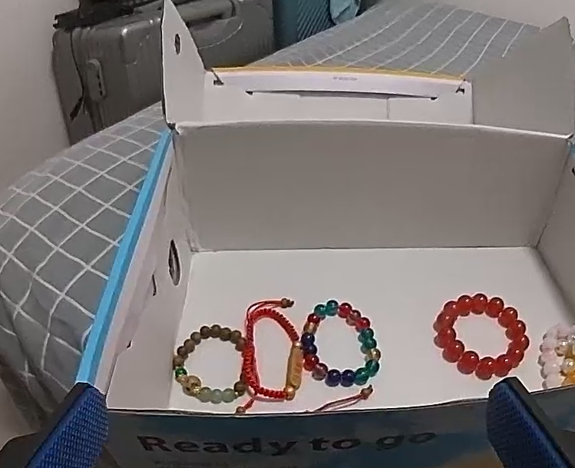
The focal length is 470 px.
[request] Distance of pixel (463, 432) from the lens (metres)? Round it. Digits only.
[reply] 0.18
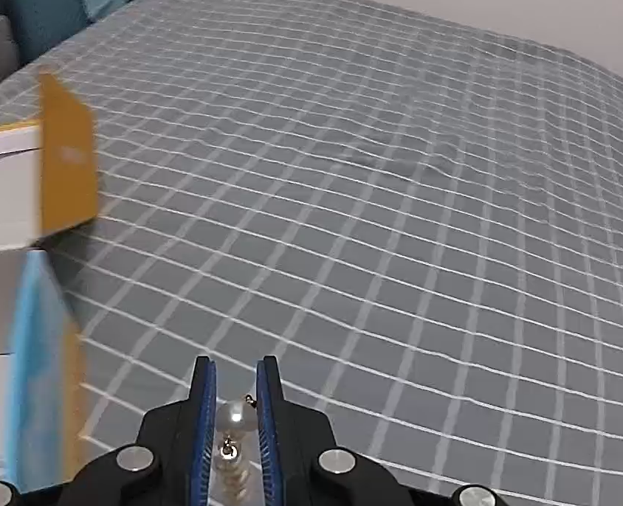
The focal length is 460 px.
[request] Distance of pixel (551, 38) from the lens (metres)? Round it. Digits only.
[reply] 0.89
